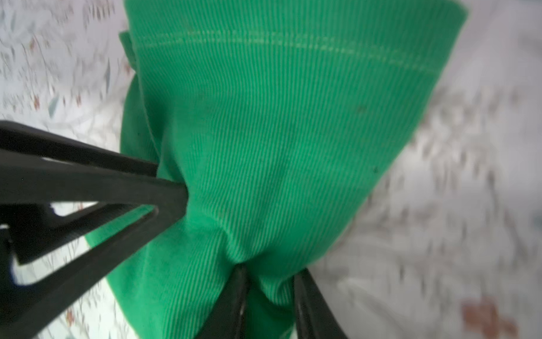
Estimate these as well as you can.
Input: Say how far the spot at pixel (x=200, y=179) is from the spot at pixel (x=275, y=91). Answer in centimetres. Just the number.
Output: 4.7
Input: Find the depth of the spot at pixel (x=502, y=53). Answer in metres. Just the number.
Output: 0.067
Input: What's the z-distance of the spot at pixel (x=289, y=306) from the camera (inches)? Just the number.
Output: 3.4
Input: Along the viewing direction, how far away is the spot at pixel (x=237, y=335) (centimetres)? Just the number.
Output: 7.0
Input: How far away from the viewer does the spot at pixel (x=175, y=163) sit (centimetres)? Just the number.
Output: 9.7
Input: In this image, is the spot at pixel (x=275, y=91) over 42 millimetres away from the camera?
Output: yep
